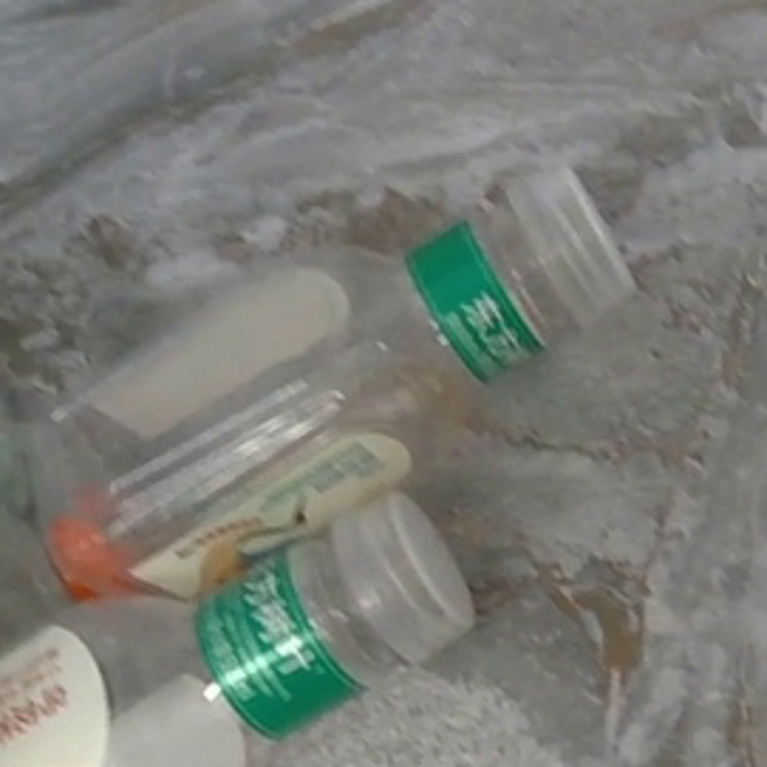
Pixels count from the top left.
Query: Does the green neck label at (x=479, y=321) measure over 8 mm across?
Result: yes
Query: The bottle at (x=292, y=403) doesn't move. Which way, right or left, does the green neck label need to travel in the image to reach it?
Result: left
